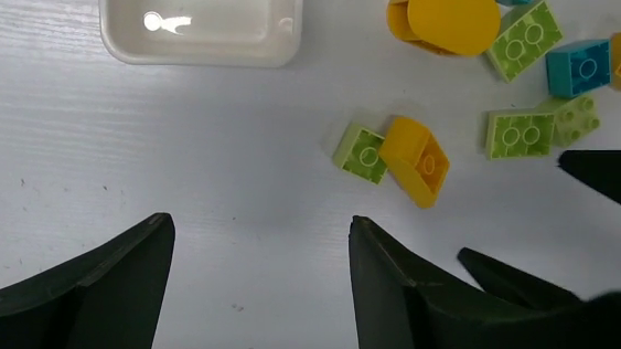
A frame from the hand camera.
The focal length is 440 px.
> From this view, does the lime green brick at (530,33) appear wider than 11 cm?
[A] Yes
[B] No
B
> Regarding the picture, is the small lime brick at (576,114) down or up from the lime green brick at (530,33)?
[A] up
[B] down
B
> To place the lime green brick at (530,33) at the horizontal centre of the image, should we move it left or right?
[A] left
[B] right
A
